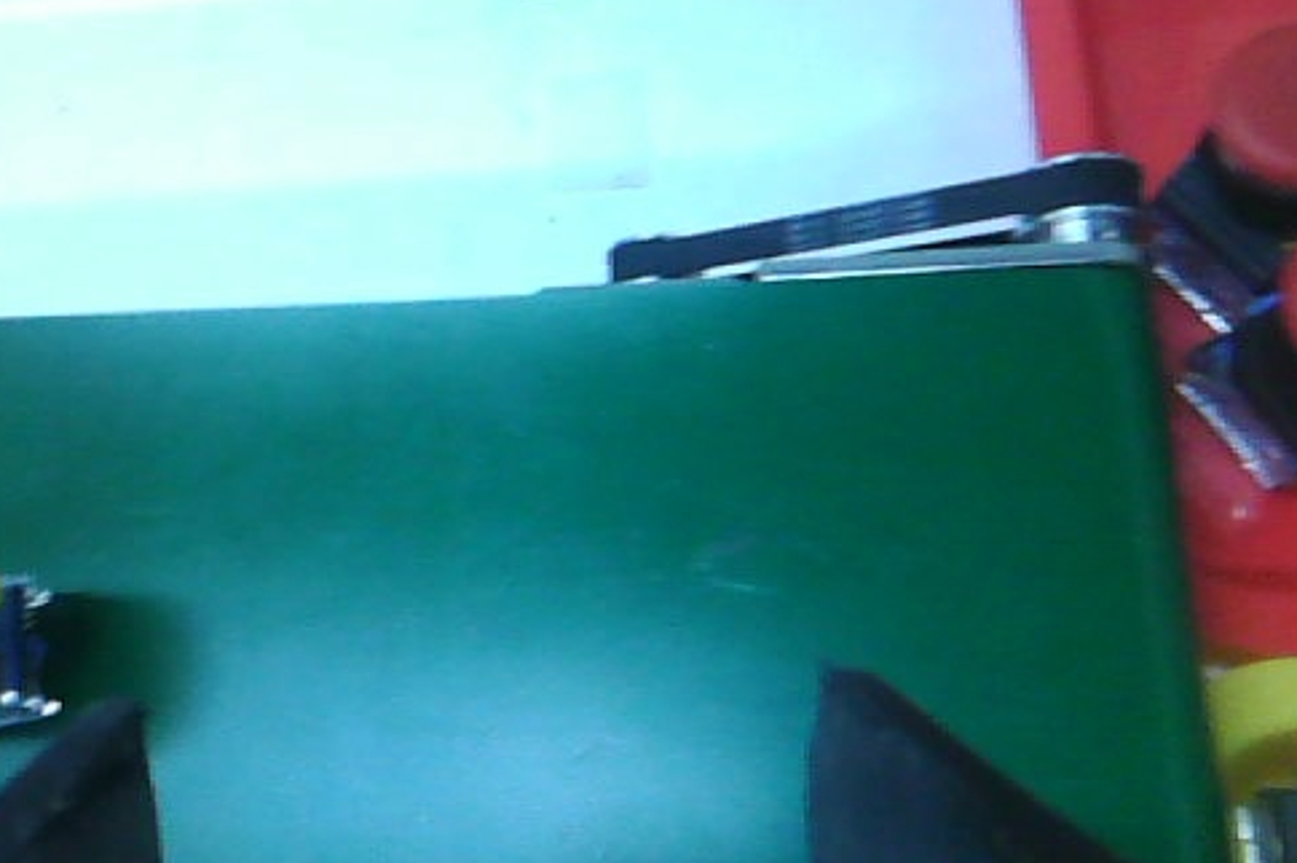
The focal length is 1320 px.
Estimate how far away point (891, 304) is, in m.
0.281
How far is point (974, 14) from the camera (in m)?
0.377
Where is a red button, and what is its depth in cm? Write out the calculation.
Position in the image: (1271, 97)
Endpoints: (1272, 30), (1272, 186)
Size in pixels = 186 − 30 = 156 px
Actual size ≈ 3.4 cm
Depth = focal length × actual size / size in pixels = 1320 × 3.4 / 156 = 28.8 cm
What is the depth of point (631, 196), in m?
0.384
